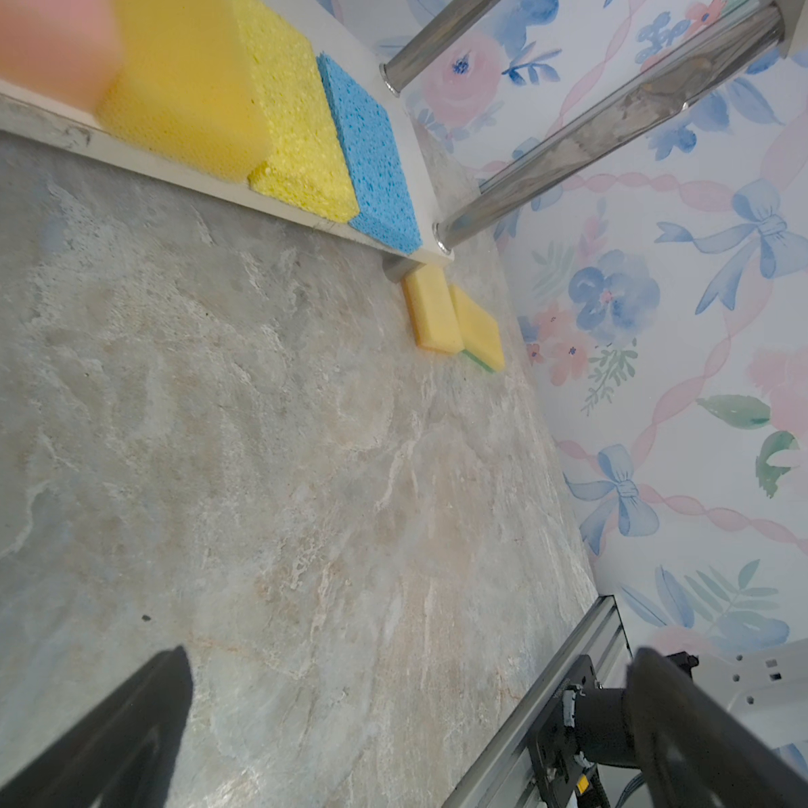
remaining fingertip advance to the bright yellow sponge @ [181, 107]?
16.0 centimetres.
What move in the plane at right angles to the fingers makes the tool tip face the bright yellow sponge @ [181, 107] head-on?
9.0 centimetres left, 10.9 centimetres up.
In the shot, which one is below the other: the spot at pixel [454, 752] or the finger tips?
The spot at pixel [454, 752].
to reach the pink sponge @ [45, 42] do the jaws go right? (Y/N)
N.
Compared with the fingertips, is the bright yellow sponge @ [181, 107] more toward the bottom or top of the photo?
Top.
